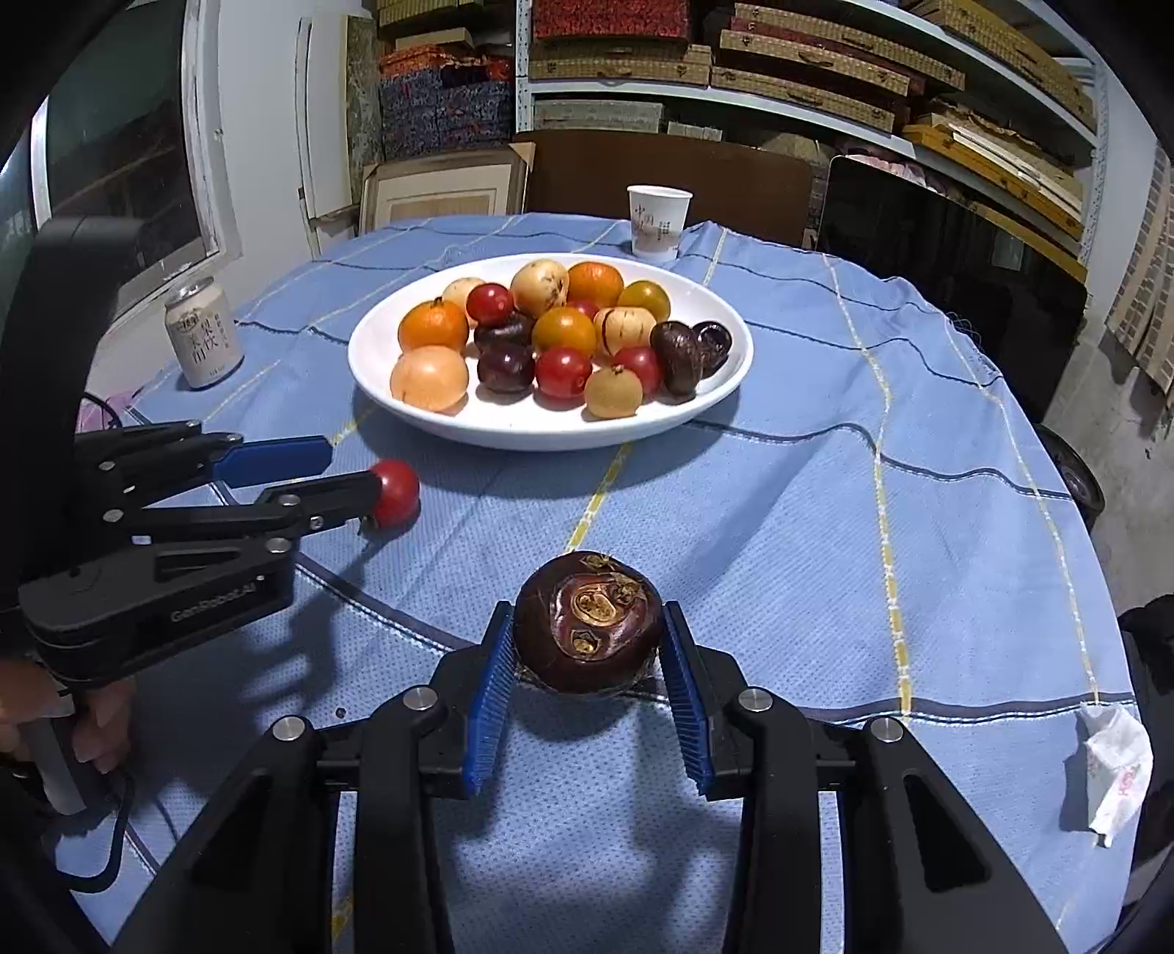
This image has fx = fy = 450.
Compared with the red tomato at pixel 397,501, which side is the dark purple-brown fruit at pixel 588,617 on in the image, left or right? Answer: Right.
Measured from the camera, is the dark purple-brown fruit at pixel 588,617 farther or closer than the plate at pixel 572,428? Answer: Closer.
Down or up: in the picture, where is the dark purple-brown fruit at pixel 588,617 compared with the plate at pixel 572,428? Answer: Down.
The dark purple-brown fruit at pixel 588,617 is the goal; which way does the red tomato at pixel 397,501 move relative to the camera: farther or closer? Answer: Closer.
Does the dark purple-brown fruit at pixel 588,617 have a width smaller than 83 millimetres? Answer: Yep.
